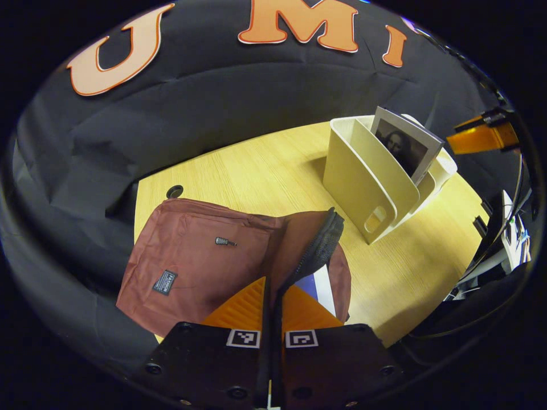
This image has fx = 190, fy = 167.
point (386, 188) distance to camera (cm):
34.3
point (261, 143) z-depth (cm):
58.3
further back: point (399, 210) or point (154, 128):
point (154, 128)
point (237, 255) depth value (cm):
28.9
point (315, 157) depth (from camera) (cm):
52.7
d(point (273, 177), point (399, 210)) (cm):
33.0
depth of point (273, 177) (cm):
48.5
